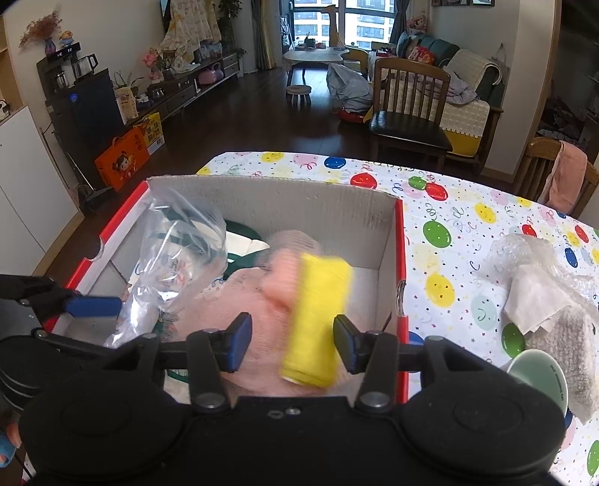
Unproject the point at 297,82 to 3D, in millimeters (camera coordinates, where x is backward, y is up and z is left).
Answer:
(-2895, 2075, -46)

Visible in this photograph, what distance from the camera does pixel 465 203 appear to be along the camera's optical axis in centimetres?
38.6

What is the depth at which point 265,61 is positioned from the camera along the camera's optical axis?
3595 mm

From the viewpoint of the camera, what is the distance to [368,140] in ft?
6.427

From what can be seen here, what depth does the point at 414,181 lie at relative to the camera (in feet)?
1.388

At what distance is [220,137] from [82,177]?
3.861ft

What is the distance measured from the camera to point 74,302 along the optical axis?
16.5 cm

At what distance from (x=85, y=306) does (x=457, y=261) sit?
1.318 feet

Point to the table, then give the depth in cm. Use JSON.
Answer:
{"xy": [449, 209], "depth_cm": 37.7}

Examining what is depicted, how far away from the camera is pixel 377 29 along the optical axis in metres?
3.143

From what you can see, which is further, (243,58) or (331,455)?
(243,58)

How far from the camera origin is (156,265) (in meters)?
0.203

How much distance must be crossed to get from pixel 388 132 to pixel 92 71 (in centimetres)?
206.1

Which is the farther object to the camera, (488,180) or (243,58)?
(243,58)

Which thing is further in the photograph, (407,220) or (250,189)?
(407,220)

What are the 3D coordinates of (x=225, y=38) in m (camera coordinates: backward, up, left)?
(-2.959, 3.051, 0.965)

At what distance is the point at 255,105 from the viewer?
2.592 m

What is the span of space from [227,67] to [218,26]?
2.265 feet
